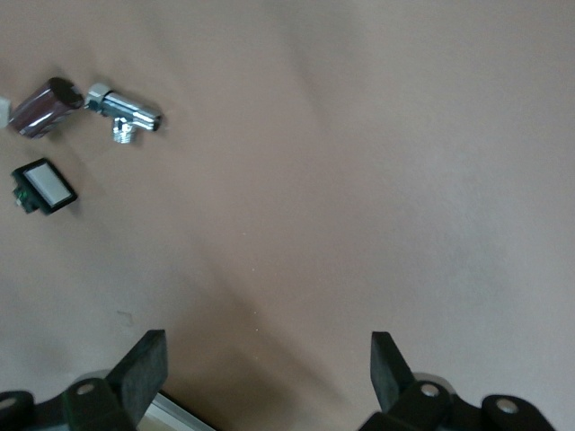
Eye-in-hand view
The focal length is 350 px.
* **offset to the chrome fitting at pixel x=124, y=111, gripper frame:** Left: 12.7cm, up: 14.0cm, forward: 13.3cm.
* **the white-faced switch at pixel x=44, y=187 lateral offset from the jaws:** Left: 22.9cm.
* **Cam-frame gripper up/down to face the white-faced switch at pixel x=44, y=187:** Up.
